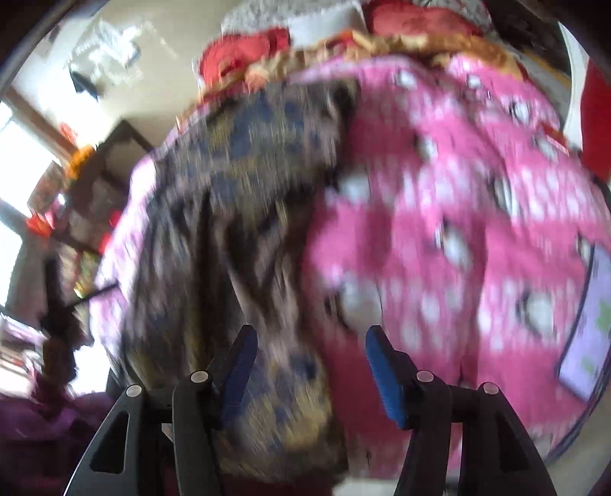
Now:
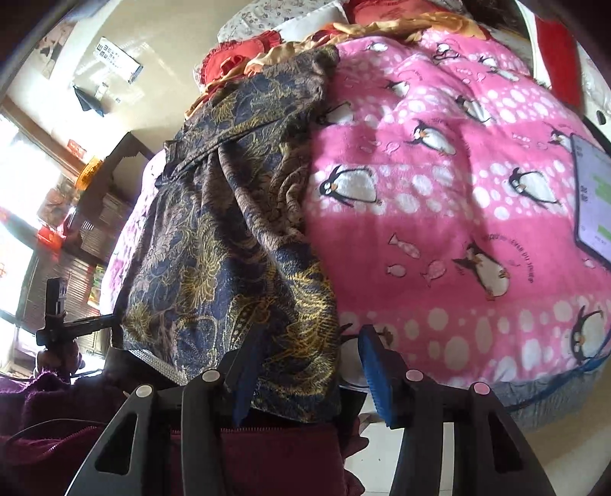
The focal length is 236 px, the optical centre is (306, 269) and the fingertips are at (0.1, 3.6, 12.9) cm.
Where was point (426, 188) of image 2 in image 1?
[433, 316]
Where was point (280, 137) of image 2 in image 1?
[281, 197]
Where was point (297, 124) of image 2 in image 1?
[302, 187]
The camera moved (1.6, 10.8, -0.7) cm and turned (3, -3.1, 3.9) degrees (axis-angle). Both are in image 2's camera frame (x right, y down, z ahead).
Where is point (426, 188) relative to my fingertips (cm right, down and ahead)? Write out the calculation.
Same point in image 1: (433, 316)
Lens distortion: too large to triangulate
Depth ≈ 16.9 cm
Right of the camera ≈ 9.9 cm
Down from the camera ≈ -6.7 cm
Offset = (right, down, depth) - fingertips = (9.9, -6.7, 16.9) - (0.1, 3.6, 12.9) = (9.8, -10.3, 4.0) cm
If I closed now, would that point be between the fingertips? no
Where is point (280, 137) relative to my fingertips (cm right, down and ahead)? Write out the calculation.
Same point in image 1: (281, 197)
Lens distortion: too large to triangulate
Depth ≈ 25.5 cm
Right of the camera ≈ -3.2 cm
Down from the camera ≈ -16.2 cm
Offset = (right, down, depth) - fingertips = (-3.2, -16.2, 25.5) - (0.1, 3.6, 12.9) = (-3.3, -19.8, 12.6) cm
If I closed now, would that point be between the fingertips? no
